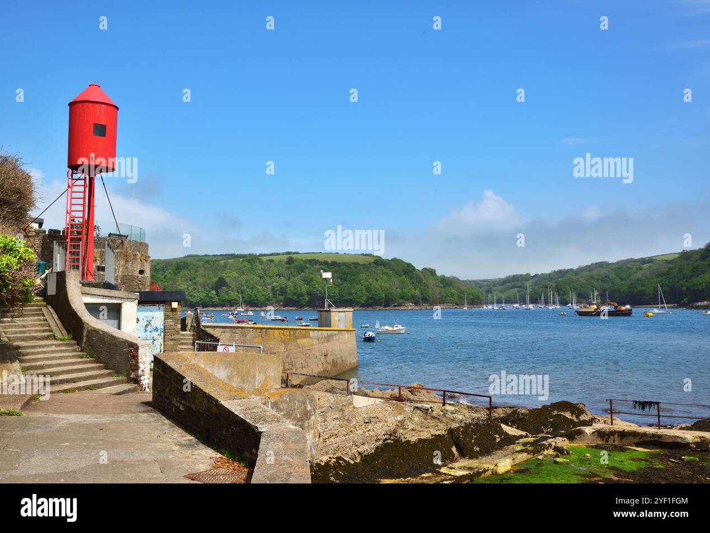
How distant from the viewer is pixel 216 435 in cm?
848

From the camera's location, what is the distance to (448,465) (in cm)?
1454

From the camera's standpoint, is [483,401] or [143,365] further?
[483,401]

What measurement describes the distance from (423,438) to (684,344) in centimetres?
7160

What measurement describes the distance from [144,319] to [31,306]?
7.09 metres

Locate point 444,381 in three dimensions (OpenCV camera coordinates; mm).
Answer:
(6695, 8541, 40349)

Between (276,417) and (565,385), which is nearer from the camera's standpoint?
(276,417)

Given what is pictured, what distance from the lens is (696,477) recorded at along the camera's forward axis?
43.4 ft

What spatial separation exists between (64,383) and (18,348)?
6.89 feet

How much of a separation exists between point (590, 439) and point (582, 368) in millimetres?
32660

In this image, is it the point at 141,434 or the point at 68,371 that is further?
the point at 68,371

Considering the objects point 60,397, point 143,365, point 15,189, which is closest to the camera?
point 60,397

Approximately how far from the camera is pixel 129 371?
1367 centimetres

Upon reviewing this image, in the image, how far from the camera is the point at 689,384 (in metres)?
38.1

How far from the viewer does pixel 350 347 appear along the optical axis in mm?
43561

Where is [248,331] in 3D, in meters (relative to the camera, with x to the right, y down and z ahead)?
(-6.51, 3.98, 33.12)

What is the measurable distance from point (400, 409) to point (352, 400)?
1.72 m

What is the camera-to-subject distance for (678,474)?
13.7 m

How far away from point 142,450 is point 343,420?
30.8 ft

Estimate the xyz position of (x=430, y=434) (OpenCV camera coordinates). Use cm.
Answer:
(219, 486, 1570)

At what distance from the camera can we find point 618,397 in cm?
3420
